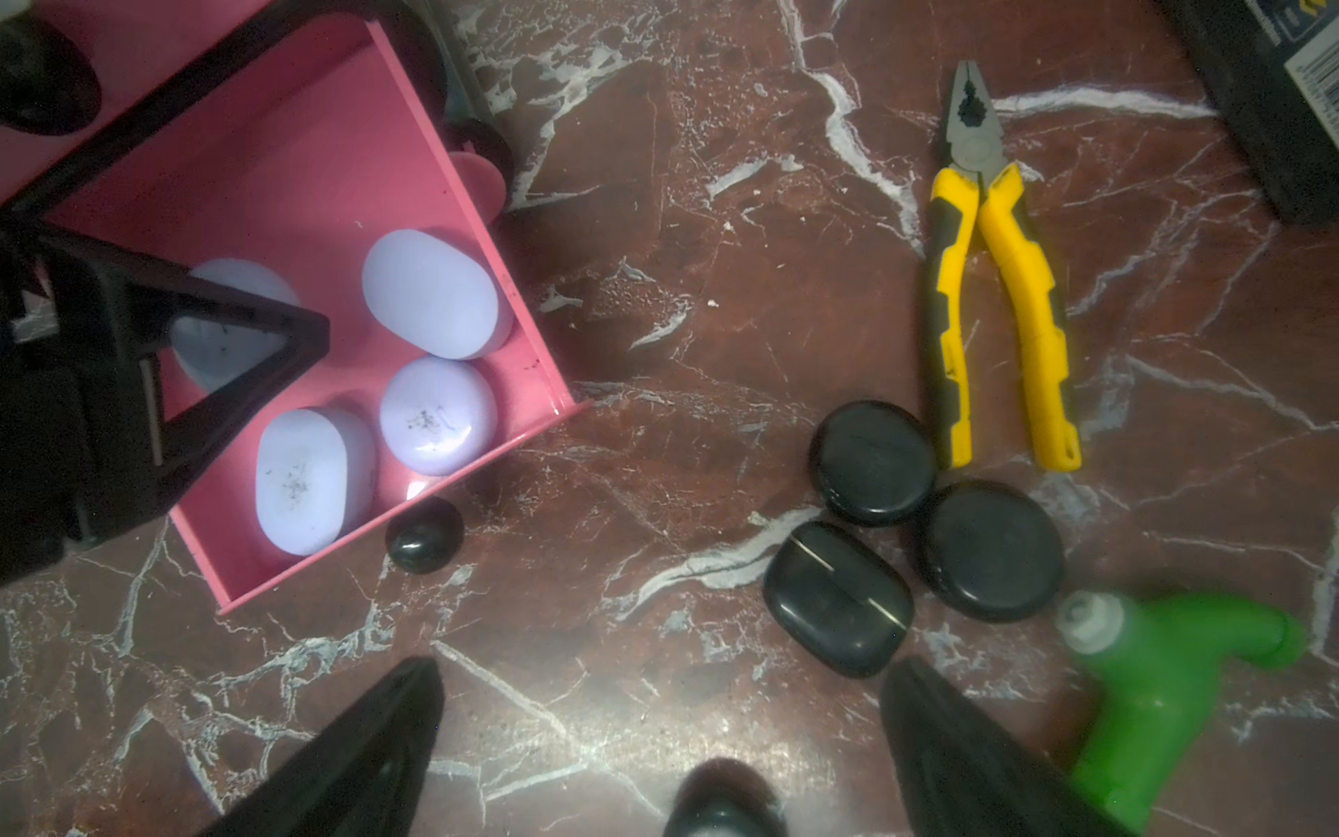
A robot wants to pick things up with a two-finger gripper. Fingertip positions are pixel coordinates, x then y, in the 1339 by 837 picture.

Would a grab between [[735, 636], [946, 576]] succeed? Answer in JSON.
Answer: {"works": false, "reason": "blocked"}

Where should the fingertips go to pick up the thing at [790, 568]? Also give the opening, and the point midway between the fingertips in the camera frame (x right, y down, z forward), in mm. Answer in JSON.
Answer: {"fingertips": [[757, 531], [914, 659]], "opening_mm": 74, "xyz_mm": [73, 70, 196]}

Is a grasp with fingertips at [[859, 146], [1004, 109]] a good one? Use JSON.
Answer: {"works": false, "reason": "off_balance"}

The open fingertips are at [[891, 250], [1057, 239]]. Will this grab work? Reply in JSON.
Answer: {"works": true}

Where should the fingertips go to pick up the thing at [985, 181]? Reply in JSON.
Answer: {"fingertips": [[894, 267], [1057, 255]]}

